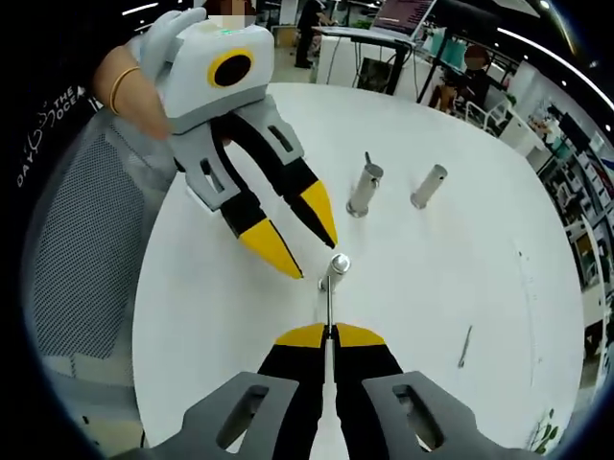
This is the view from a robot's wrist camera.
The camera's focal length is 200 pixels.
Query: What's the distance from my viewpoint to the spot at pixel (399, 209) in inches?
Result: Approx. 9.5 inches
Query: Which is further off, the spot at pixel (426, 162) or the spot at pixel (380, 185)?
Result: The spot at pixel (426, 162)
Query: what depth is the spare cotter pin located at (465, 348) at
In inches, please.
Result: Approx. 6.3 inches
Query: Quick one: depth of the spot at pixel (434, 310) in inches?
Result: Approx. 7.2 inches
Query: How far is the spot at pixel (434, 310) away from the spare cotter pin located at (465, 348) in inches?
Result: Approx. 2.8 inches
Query: Give me the depth of the spot at pixel (198, 274). In inches, please.
Result: Approx. 6.9 inches
Query: What depth does the camera see the spot at pixel (429, 147) at in inches?
Result: Approx. 13.1 inches
